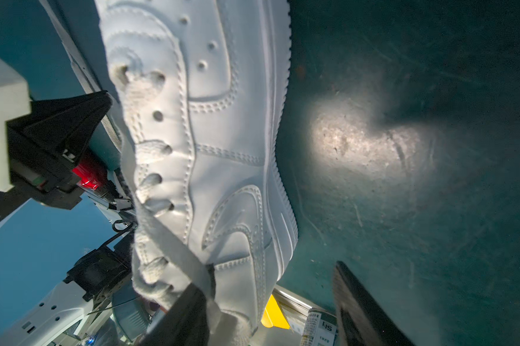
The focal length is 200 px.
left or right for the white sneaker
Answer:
Left
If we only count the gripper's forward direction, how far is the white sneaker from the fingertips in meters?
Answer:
0.013 m
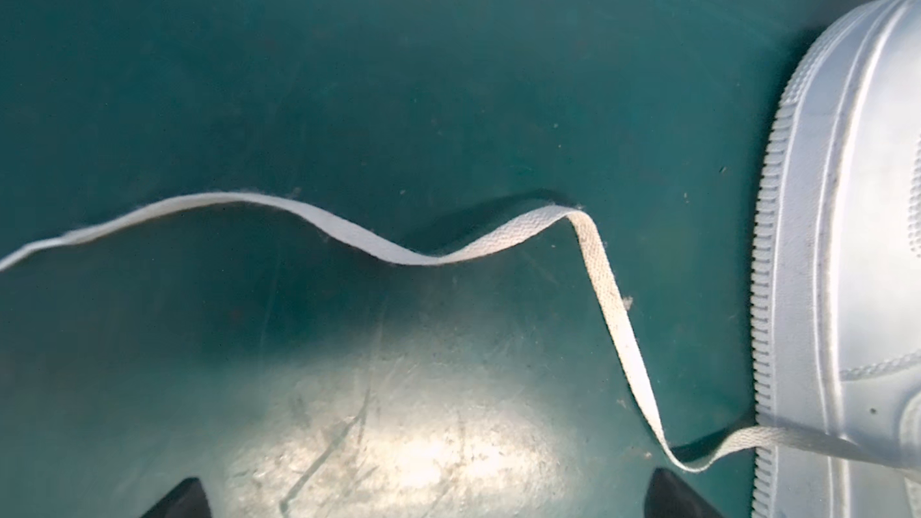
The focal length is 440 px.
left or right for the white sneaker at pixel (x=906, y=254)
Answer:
Right
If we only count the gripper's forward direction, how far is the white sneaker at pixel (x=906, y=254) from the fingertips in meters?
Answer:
0.073 m
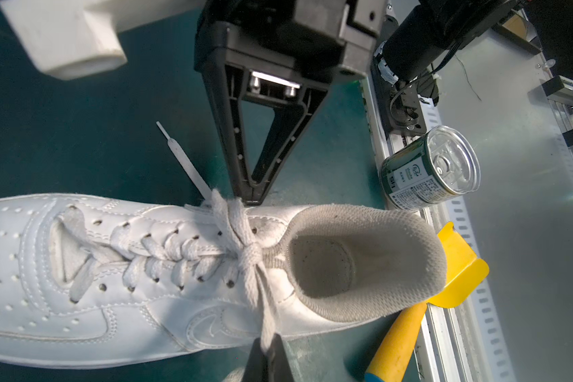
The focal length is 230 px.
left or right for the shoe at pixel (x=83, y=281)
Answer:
Left
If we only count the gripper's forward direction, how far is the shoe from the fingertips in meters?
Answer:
0.022 m
